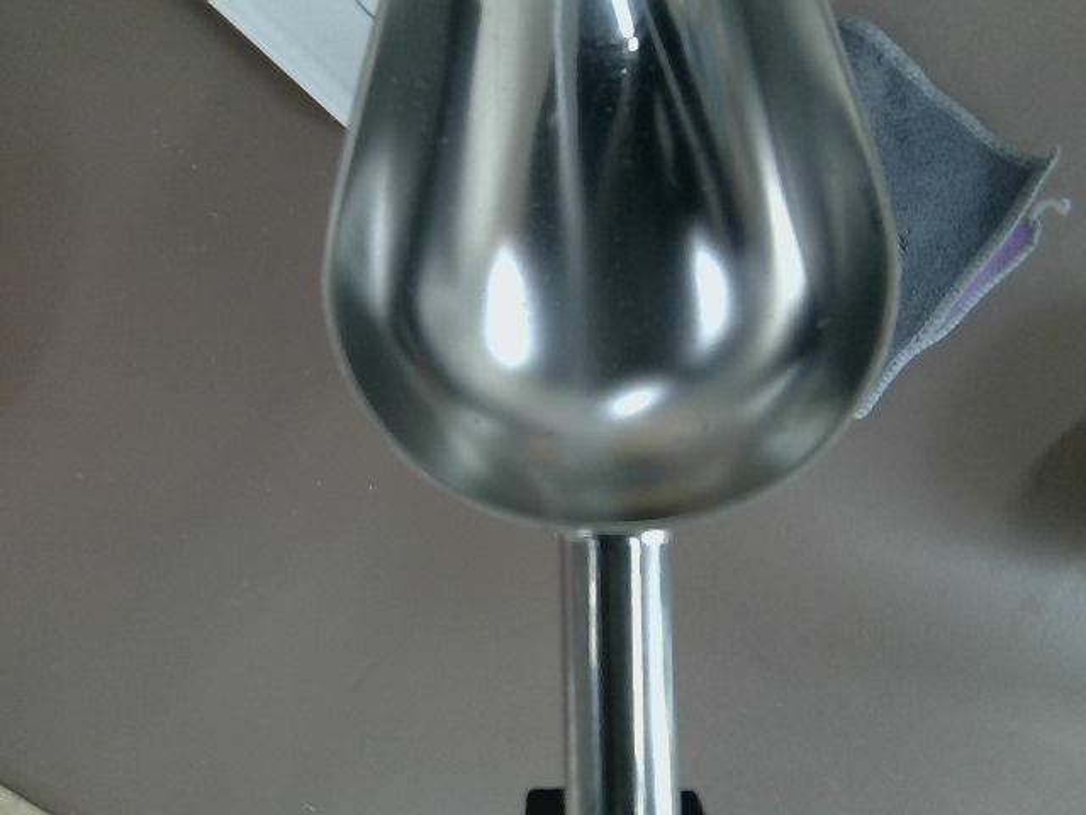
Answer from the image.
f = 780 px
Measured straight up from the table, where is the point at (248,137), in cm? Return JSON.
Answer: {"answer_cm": 0.0}
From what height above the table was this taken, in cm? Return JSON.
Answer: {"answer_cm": 33.4}
